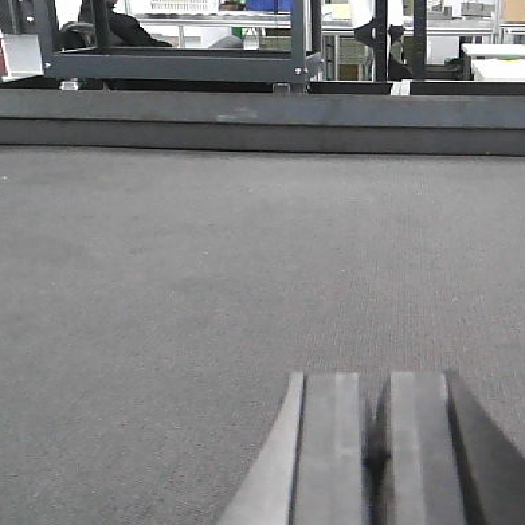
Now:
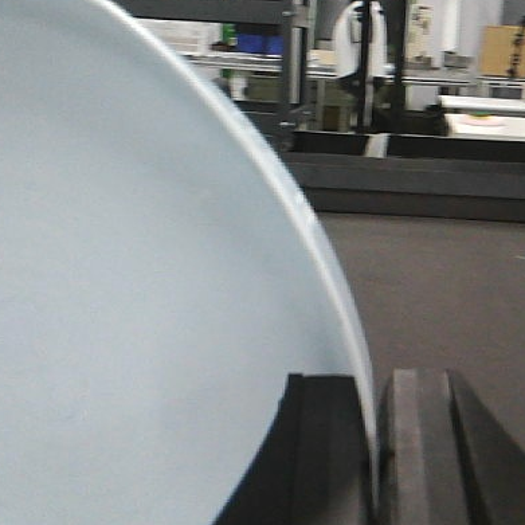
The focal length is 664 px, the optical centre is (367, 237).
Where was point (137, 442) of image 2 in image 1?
out of view
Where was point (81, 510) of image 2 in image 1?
out of view
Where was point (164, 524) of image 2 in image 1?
out of view
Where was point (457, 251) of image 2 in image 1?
[506, 190]
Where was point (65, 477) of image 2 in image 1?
out of view
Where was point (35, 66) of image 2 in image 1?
out of view
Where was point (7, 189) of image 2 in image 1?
out of view
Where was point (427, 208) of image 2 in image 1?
[466, 146]
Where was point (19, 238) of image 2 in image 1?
out of view
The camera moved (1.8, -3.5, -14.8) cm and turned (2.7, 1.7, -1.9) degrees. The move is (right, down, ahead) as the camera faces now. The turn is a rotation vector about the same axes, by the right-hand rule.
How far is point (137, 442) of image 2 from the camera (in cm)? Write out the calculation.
Match in image 1: out of view, so can't triangulate
Depth ~ 15.5 cm
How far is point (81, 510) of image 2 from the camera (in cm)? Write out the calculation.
Match in image 1: out of view, so can't triangulate
Depth ~ 15.6 cm
